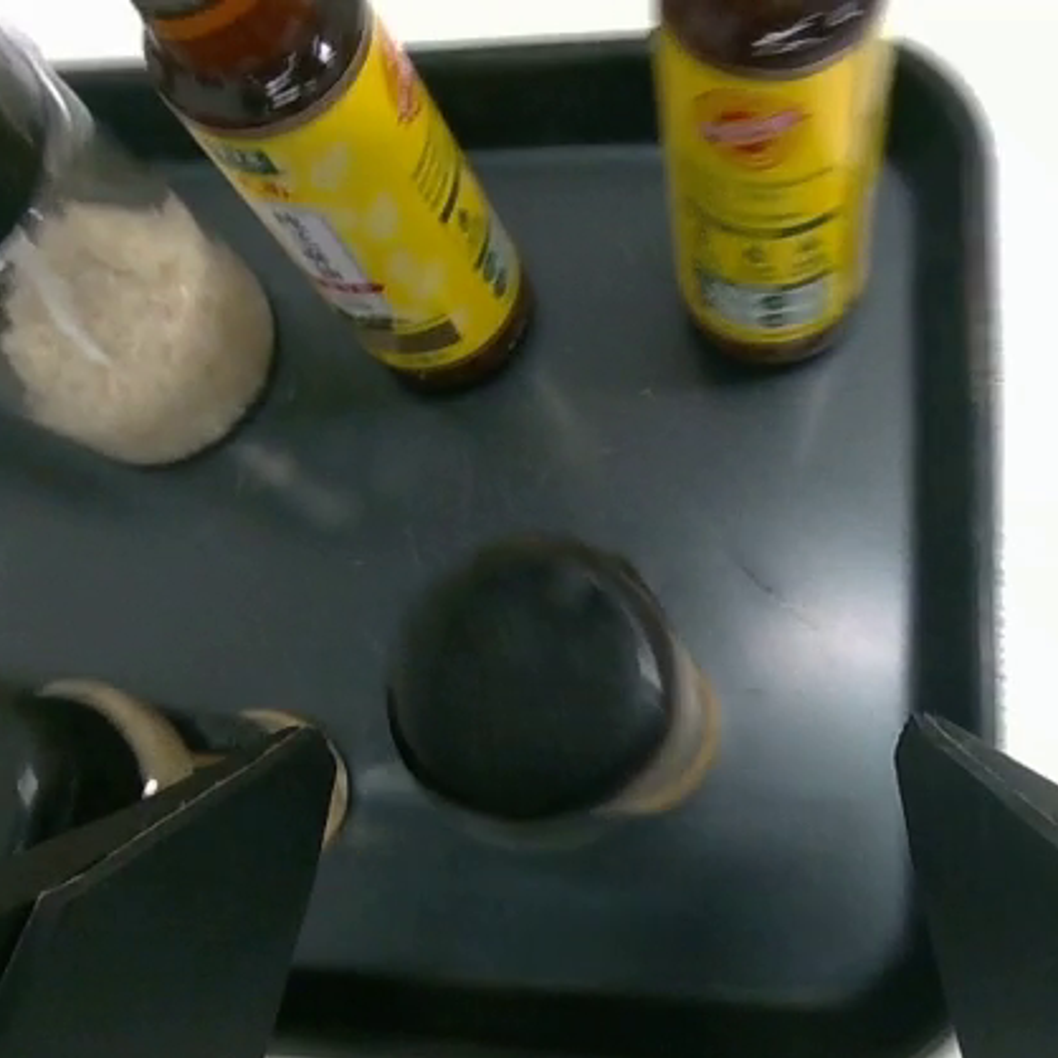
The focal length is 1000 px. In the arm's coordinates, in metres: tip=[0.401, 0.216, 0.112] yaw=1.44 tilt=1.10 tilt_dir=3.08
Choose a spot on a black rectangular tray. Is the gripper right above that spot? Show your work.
Black rectangular tray: pixel (732, 942)
Spot straight below the gripper: (611, 745)
Gap right in the picture ≈ 0.013 m
Gap up in the picture ≈ -0.037 m
Picture right, in the arm's axes = (cos(yaw), sin(yaw)) = (cos(1.44), sin(1.44)) = (0.130, 0.991)
Picture up, in the arm's axes = (-sin(yaw), cos(yaw)) = (-0.991, 0.130)
Move = gap right · picture right + gap up · picture up = 0.013 · (0.130, 0.991) + (-0.037) · (-0.991, 0.130) = (0.038, 0.008) m
New position = tip + move = (0.401, 0.216) + (0.038, 0.008) = (0.439, 0.224) m
Distance to move = √(0.038² + 0.008²) = 0.039 m
Lined up (within 0.02 m)? 0.039 ≥ 0.02, so no
